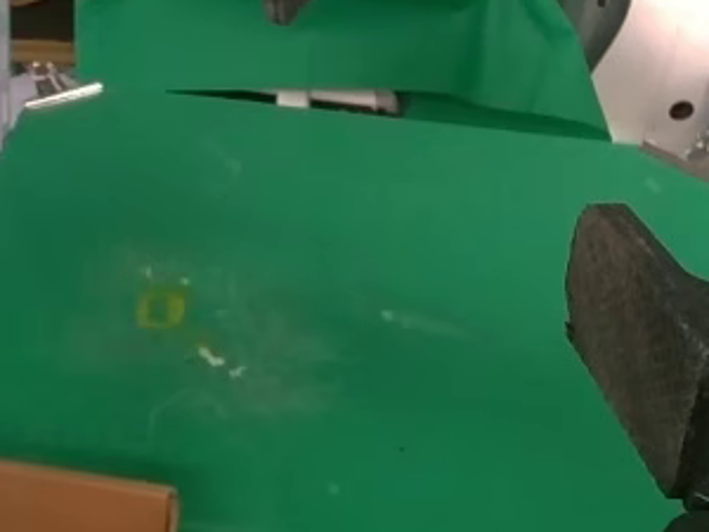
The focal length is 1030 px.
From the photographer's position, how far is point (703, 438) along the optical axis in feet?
0.443

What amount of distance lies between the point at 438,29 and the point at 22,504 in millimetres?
1073

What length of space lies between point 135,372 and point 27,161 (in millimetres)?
253

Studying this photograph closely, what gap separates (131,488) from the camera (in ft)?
1.708

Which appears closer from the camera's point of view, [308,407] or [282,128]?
[308,407]

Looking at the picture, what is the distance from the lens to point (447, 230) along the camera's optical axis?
0.822 m

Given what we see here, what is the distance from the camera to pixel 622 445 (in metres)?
0.675

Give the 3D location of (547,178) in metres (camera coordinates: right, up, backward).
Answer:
(0.156, 0.075, -0.900)

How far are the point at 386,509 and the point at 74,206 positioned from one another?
0.339m

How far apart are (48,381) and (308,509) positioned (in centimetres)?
17.8

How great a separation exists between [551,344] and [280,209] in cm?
22.4

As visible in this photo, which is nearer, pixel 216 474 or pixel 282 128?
pixel 216 474

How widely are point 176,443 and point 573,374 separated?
269 mm

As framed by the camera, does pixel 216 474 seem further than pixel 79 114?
No

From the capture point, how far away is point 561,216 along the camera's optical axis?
2.826 ft

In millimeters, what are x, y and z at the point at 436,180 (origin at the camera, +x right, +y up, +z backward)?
(64, 72, -875)

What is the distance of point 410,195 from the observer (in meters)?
0.853

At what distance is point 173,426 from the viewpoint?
0.623m

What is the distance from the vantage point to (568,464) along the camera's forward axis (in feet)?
2.152

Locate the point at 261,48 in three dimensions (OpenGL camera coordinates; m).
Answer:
(-0.134, 0.309, -1.441)

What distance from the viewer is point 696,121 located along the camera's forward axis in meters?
2.180
